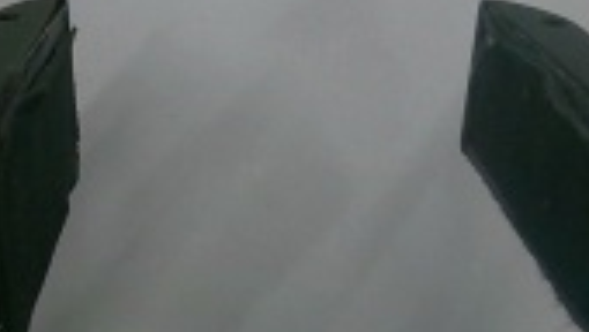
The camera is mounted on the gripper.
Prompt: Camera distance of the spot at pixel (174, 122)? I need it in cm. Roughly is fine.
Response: 12 cm.

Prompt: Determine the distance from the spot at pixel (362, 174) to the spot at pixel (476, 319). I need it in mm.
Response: Estimated: 30 mm.

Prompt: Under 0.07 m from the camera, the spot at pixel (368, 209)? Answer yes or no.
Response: no

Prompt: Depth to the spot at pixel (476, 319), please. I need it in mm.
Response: Its depth is about 131 mm.

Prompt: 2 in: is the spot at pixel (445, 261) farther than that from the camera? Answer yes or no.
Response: yes

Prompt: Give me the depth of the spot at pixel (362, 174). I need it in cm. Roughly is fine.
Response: It's about 13 cm away.

